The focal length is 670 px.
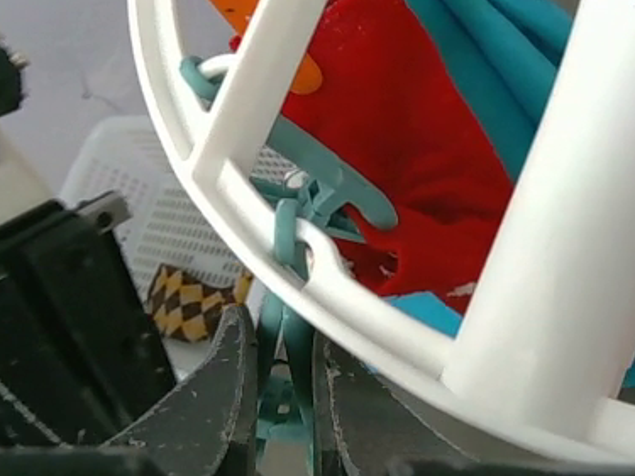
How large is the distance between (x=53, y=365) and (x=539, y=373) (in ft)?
0.494

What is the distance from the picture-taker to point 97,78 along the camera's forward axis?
83.9 centimetres

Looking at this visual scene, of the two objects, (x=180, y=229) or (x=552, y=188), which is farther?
(x=180, y=229)

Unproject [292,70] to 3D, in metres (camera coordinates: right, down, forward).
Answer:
(-0.006, -0.038, 0.148)

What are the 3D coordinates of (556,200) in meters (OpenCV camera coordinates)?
(0.038, -0.006, 0.105)

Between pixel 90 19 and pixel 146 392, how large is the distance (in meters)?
0.704

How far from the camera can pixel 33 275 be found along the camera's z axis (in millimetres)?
196

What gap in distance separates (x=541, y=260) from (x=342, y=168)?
0.275 ft

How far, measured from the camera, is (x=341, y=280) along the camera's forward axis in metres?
0.113

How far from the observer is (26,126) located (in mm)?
804

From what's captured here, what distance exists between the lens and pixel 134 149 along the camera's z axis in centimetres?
81.8

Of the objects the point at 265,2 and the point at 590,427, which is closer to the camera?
the point at 590,427

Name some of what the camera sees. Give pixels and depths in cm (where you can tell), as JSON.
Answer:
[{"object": "red sock", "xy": [419, 143], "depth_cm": 20.4}, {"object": "teal clip", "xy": [285, 378]}]

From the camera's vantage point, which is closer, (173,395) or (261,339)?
(173,395)

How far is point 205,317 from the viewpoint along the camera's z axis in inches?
27.45

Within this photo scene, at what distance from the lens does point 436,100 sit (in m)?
0.203

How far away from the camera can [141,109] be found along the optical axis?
0.897 metres

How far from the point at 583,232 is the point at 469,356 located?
0.085ft
